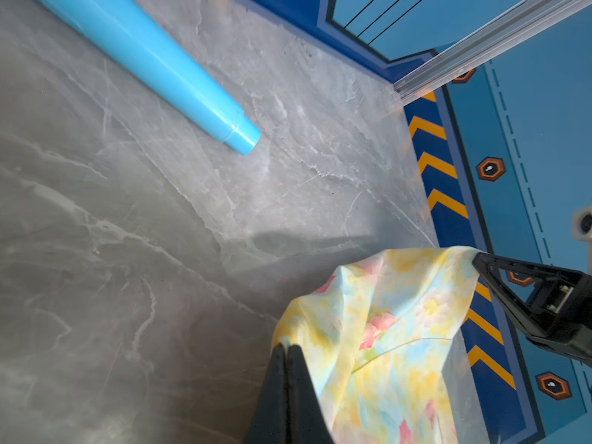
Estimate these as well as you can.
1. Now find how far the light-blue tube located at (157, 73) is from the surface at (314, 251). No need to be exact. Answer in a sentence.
A string stretched from the surface at (314, 251) to the light-blue tube located at (157, 73) would measure 19 cm.
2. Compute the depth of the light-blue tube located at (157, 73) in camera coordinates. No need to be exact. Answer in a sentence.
The camera's distance to the light-blue tube located at (157, 73) comes out to 15 cm.
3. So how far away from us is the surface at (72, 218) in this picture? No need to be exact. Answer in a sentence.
Relative to the camera, the surface at (72, 218) sits at a depth of 13 cm.
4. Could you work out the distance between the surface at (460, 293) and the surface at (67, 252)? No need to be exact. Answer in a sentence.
The estimated distance from the surface at (67, 252) to the surface at (460, 293) is 35 cm.
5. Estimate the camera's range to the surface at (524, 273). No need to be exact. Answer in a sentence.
Measured from the camera, the surface at (524, 273) is 26 cm away.
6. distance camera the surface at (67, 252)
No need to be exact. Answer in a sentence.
Looking through the camera, the surface at (67, 252) is about 12 cm away.
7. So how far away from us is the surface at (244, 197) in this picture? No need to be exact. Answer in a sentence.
The range from the camera to the surface at (244, 197) is 21 cm.
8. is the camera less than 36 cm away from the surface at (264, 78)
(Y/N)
Y
